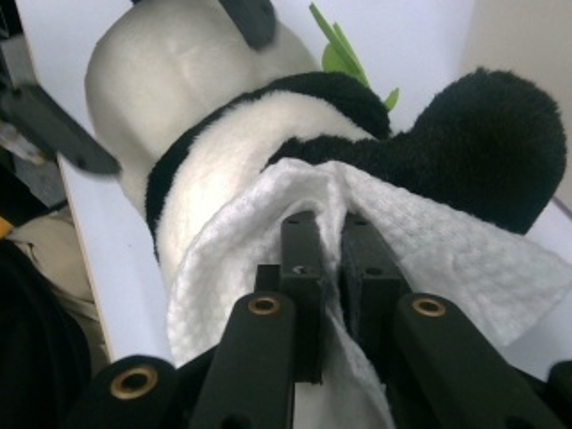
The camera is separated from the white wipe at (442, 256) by 10 cm.
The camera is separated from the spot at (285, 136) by 14 cm.
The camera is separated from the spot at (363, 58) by 29 cm.
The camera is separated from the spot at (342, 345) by 8 cm.
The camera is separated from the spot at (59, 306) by 36 cm.
